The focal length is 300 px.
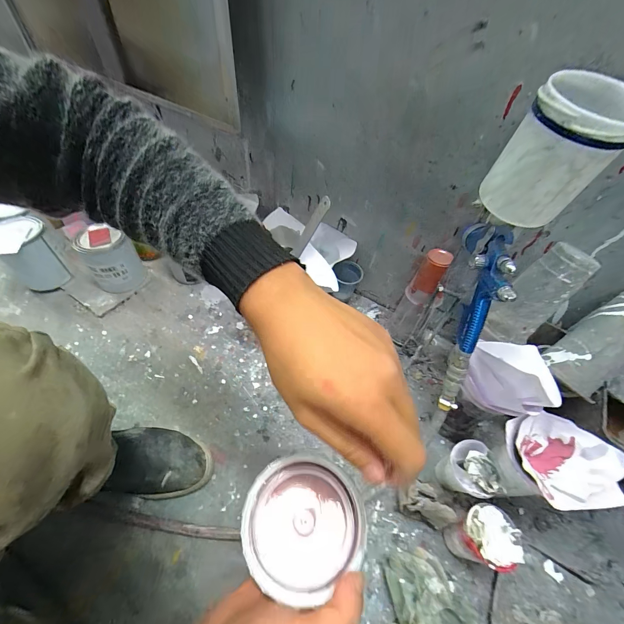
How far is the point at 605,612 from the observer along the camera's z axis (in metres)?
0.436

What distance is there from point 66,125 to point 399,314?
601 millimetres

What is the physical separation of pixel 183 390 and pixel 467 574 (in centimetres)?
56.8

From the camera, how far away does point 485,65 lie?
403mm

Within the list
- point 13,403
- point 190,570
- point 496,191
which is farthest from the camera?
point 190,570

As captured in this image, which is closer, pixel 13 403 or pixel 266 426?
pixel 13 403

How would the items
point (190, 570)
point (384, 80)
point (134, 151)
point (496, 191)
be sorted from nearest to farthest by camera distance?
point (134, 151) → point (496, 191) → point (190, 570) → point (384, 80)

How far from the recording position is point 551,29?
12.96 inches

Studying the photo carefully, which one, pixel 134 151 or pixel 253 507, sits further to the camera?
pixel 253 507

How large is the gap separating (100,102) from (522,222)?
0.408m

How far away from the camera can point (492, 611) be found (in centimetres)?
42.4

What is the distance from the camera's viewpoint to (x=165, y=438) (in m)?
0.504

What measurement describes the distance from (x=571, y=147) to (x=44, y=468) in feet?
1.492

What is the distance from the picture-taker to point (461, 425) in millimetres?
515

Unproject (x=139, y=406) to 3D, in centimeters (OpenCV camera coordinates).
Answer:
(-32.8, 18.0, 56.8)

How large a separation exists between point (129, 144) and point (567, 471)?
0.619 metres

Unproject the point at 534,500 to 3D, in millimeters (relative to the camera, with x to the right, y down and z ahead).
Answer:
(389, 330, 522)

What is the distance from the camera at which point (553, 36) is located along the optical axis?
1.084 ft

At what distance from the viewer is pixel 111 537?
449mm

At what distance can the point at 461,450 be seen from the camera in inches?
18.02

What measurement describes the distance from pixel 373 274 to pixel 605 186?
0.401 m

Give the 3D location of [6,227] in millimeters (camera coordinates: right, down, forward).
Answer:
(-618, -171, 603)

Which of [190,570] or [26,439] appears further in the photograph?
[190,570]
